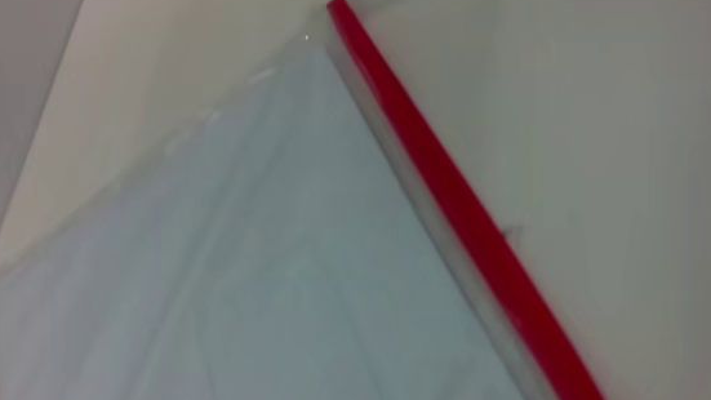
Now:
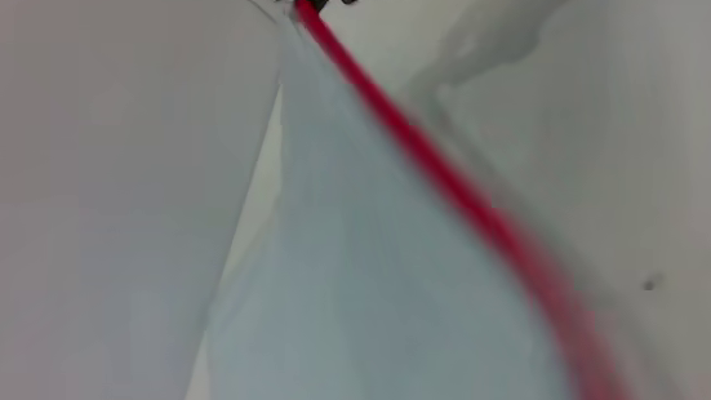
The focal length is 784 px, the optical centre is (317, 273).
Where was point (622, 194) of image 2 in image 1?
[487, 128]
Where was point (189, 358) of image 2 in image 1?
out of view
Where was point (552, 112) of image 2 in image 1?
[419, 23]
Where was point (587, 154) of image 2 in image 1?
[453, 77]
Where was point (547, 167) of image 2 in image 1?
[410, 85]
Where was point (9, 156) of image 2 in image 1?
out of view
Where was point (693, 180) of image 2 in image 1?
[561, 124]
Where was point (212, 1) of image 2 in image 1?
out of view
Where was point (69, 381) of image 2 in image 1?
out of view
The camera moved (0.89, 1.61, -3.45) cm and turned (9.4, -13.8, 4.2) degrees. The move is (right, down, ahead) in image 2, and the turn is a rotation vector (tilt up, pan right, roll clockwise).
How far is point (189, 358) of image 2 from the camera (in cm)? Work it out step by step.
Same point in image 1: out of view, so can't triangulate
Estimated depth: about 49.9 cm
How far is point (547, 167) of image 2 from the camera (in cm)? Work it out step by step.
Same point in image 1: (410, 85)
Lens distortion: small
Without the rotation = (410, 85) rotated by (-9.4, 13.8, -4.2) degrees = (596, 197)
Shift in x = 596 - 547 = 49 px
Pixels from centre = 596 - 317 = 279 px
Depth = (focal length * move right - pixels from centre * move ahead) / shift = (784 * 0.89 - 279 * (-3.45)) / 49 = (697.76 - (-962.55)) / 49 = 1660.31 / 49 = 33.9 cm
